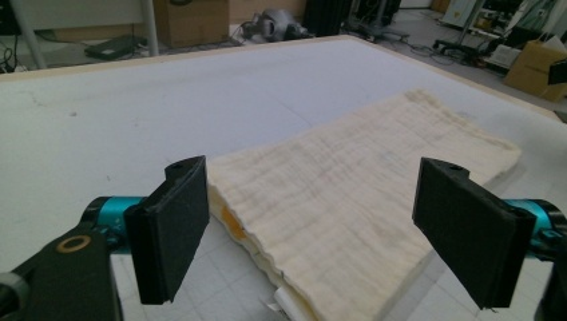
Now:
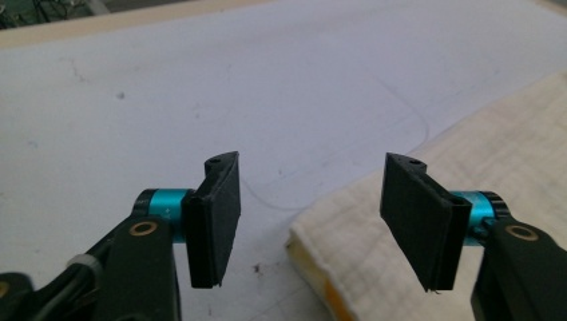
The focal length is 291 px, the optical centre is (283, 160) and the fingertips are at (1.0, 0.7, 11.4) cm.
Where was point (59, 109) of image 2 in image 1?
[18, 123]
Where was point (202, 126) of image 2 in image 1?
[140, 132]
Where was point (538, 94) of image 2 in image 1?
[386, 104]
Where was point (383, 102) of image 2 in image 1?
[281, 115]
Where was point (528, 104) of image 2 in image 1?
[378, 110]
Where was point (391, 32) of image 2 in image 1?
[292, 75]
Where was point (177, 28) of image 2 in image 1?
[124, 73]
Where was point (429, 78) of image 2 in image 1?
[317, 100]
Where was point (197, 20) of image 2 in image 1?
[141, 68]
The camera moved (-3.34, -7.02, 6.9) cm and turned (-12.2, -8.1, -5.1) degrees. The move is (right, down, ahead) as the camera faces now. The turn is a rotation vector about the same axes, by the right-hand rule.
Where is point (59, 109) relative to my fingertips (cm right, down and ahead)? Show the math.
Same point in image 1: (18, 123)
Lens distortion: small
Corrected for the turn = (18, 123) rotated by (12.2, 8.1, 5.1) degrees = (80, 44)
Shift in y = 44 - 109 = -65 px
Pixels from centre = 44 - 160 = -116 px
Depth = (focal length × move down - pixels from centre × move ahead) / shift = (291 × (-7.02) - (-116) × 6.9) / (-65) = (-2042.82 - (-800.4)) / (-65) = -1242.42 / (-65) = 19.1 cm
Right of the camera ≈ -14.9 cm
Down from the camera ≈ -3.4 cm
From the fingertips = (right, down, depth) - fingertips = (-14.9, -3.4, 19.1) - (1.0, 0.7, 11.4) = (-15.9, -4.1, 7.7) cm
Would the fingertips close on that exact spot? no
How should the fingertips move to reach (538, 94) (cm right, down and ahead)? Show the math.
Same point in image 1: (386, 104)
Lens distortion: small
Corrected for the turn = (386, 104) rotated by (12.2, 8.1, 5.1) degrees = (452, 43)
Shift in x = 452 - 538 = -86 px
Pixels from centre = 452 - 283 = 169 px
Depth = (focal length × move right - pixels from centre × move ahead) / shift = (291 × (-3.34) - 169 × 6.9) / (-86) = (-971.94 - 1166.1) / (-86) = -2138.04 / (-86) = 24.9 cm
Right of the camera ≈ 22.0 cm
Down from the camera ≈ -5.7 cm
From the fingertips = (right, down, depth) - fingertips = (22.0, -5.7, 24.9) - (1.0, 0.7, 11.4) = (21.0, -6.4, 13.5) cm
Would the fingertips close on that exact spot? no
